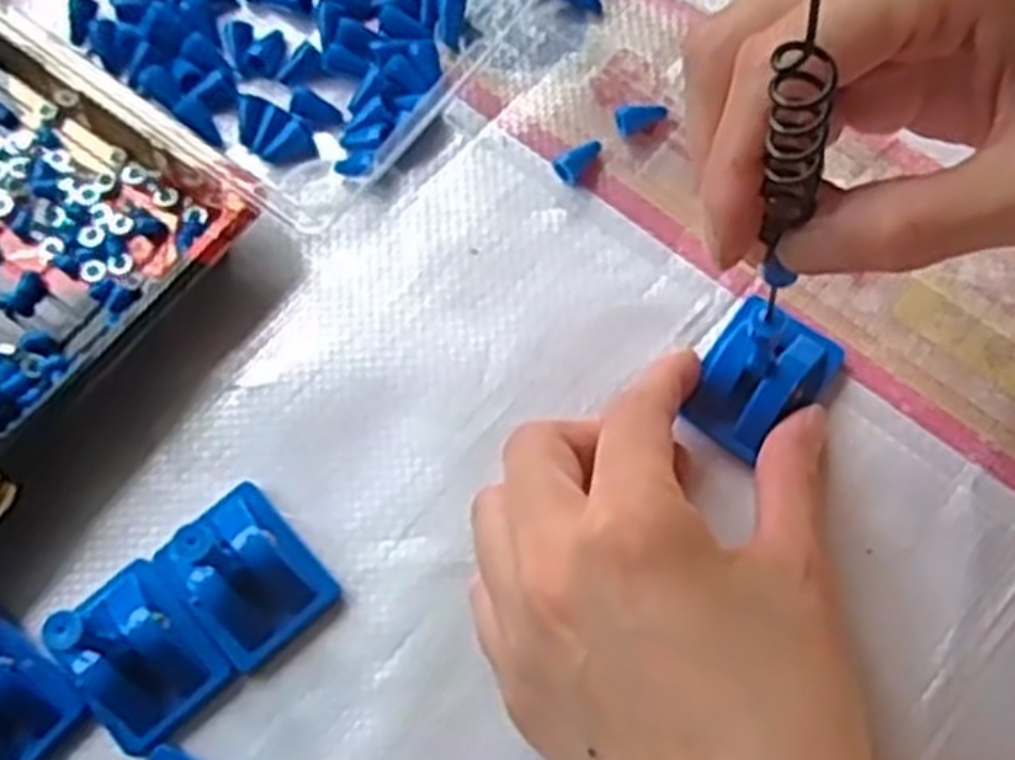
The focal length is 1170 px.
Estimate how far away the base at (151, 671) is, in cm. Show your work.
Endpoints: (83, 602), (186, 726)
True size ≈ 4.3 cm
Size in the image = √((186 − 83)² + (726 − 602)²) = 161 px
Depth = focal length × true size ÷ size in the image = 1170 × 4.3 ÷ 161 = 31.2 cm
